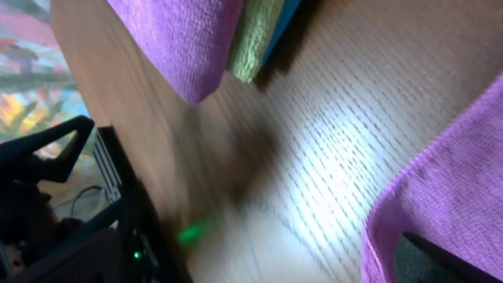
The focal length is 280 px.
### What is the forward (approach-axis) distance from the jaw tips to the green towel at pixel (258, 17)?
Still 4.1 inches.

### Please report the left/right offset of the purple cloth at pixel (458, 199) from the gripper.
Something like 3.8 inches to the right.

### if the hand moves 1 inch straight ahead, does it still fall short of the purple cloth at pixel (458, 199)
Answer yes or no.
Yes.

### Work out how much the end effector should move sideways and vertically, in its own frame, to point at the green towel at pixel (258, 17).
It's 0.1 inches to the right and 2.8 inches up.

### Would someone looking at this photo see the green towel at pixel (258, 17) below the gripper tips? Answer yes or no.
No.

